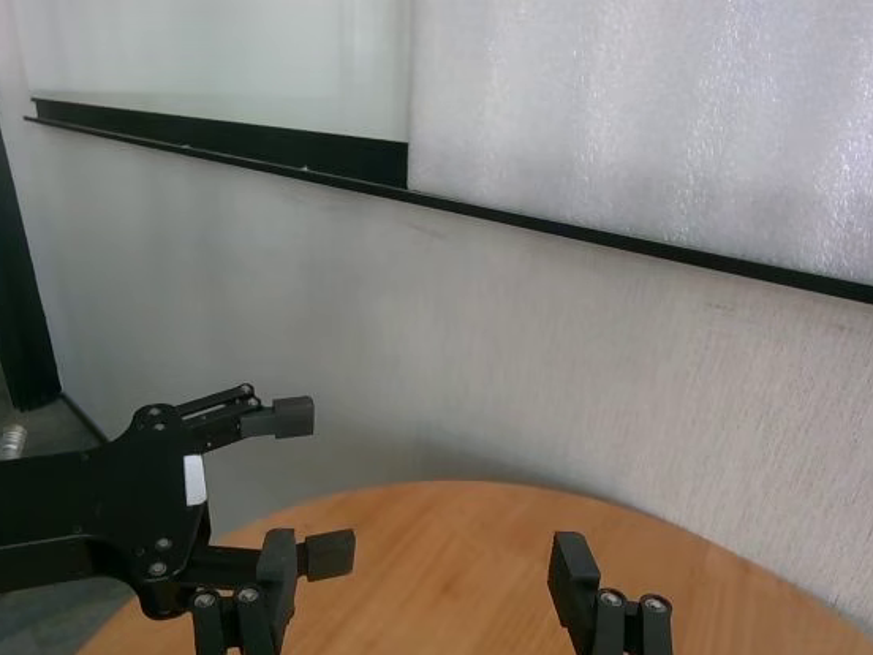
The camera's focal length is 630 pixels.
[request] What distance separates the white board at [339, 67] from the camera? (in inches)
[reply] Around 28 inches.
